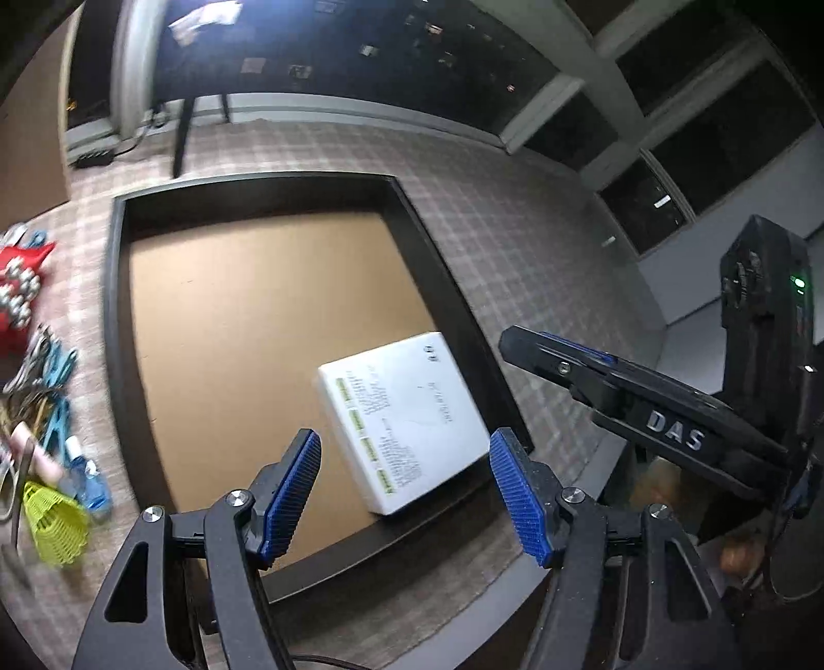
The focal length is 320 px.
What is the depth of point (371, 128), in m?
0.468
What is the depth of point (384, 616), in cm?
20.7
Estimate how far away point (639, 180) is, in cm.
90.5
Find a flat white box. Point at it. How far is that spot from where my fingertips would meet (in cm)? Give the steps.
Where the fingertips would meet: pixel (406, 433), depth: about 13.1 cm
Flat white box: pixel (408, 413), depth: about 25.7 cm
Ahead = object depth - fingertip depth = 25.7 - 13.1 = 12.6 cm
Right of the fingertips: about 0.1 cm
Down from the fingertips: about 1.7 cm
Total distance = sqrt(ahead^2 + right^2 + down^2) = sqrt(12.6^2 + 0.1^2 + 1.7^2) = 12.7 cm
